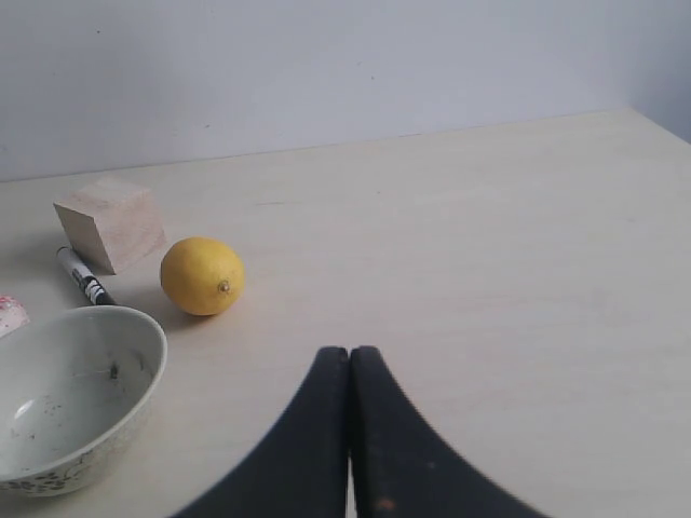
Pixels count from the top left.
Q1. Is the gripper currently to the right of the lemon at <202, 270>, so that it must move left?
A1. yes

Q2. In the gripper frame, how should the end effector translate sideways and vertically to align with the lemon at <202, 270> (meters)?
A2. Shift 0.102 m left and 0.085 m down.

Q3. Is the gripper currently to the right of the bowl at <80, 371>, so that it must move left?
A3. yes

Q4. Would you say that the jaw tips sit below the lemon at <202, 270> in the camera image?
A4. Yes.

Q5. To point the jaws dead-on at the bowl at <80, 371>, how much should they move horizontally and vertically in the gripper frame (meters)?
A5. You'd move 0.176 m left and 0.137 m down.

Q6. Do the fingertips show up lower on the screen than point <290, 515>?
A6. No.

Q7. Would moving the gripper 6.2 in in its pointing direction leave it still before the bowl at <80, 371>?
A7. yes

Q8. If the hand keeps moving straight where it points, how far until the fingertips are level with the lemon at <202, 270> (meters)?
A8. Around 0.256 m to go.

